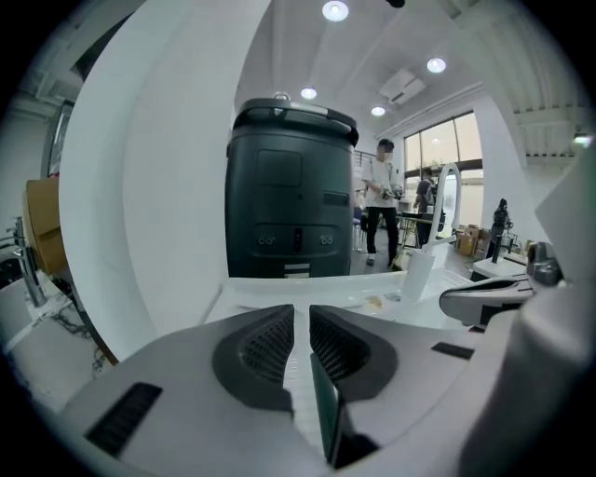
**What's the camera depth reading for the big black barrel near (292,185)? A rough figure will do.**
46 cm.

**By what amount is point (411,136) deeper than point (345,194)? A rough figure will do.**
349 cm.

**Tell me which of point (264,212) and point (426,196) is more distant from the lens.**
Point (426,196).

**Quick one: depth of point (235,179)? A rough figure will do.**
44 cm.

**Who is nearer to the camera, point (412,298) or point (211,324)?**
Point (211,324).

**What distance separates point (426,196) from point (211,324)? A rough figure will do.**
289 cm.

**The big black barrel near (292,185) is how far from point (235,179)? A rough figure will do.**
20 cm.

